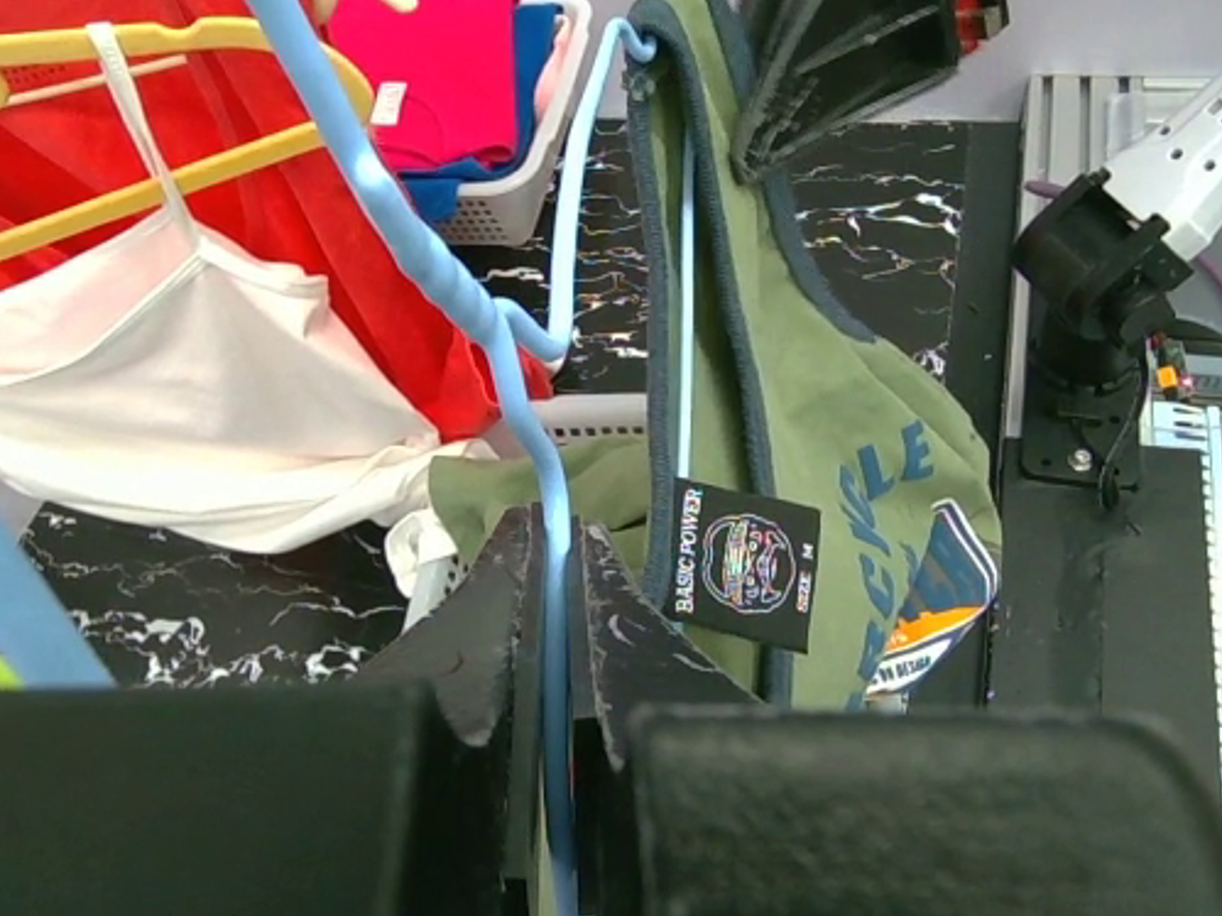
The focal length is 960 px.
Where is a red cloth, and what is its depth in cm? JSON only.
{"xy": [451, 50], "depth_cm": 84.1}
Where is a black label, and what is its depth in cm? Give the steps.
Position in the image: (745, 547)
Edge pixels: (733, 632), (750, 496)
Size in the image = sqrt((750 - 733)**2 + (632 - 496)**2) = 137 px
Actual size ~ 3.6 cm
Distance = focal length * actual size / size in the image = 960 * 3.6 / 137 = 25.2 cm
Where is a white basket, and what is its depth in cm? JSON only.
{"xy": [500, 211], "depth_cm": 79.2}
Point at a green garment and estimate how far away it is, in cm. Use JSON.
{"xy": [814, 412], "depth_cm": 37.9}
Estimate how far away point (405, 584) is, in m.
0.590
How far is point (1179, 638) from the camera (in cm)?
54.6
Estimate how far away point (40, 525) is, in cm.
79.6
